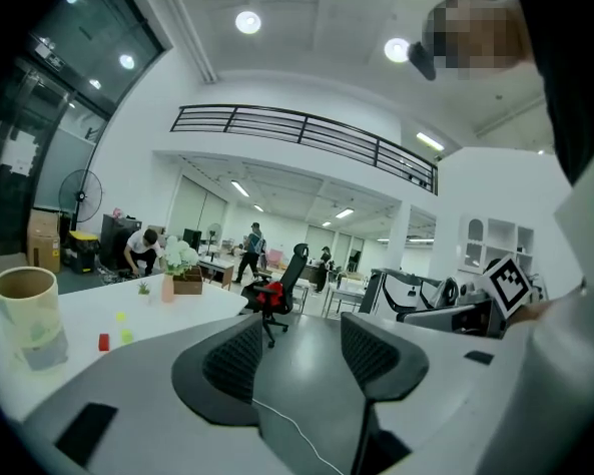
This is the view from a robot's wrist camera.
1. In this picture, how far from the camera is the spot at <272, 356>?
The camera is separated from the spot at <272, 356> by 1.232 m.
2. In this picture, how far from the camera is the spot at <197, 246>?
The camera is separated from the spot at <197, 246> by 4.580 m.
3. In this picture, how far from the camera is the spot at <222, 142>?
The camera is separated from the spot at <222, 142> by 2.368 m.
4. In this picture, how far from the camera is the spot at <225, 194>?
The camera is separated from the spot at <225, 194> by 5.763 m.
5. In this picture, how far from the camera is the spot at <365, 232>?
The camera is separated from the spot at <365, 232> by 5.264 m.
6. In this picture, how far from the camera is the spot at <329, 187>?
The camera is separated from the spot at <329, 187> by 3.369 m.
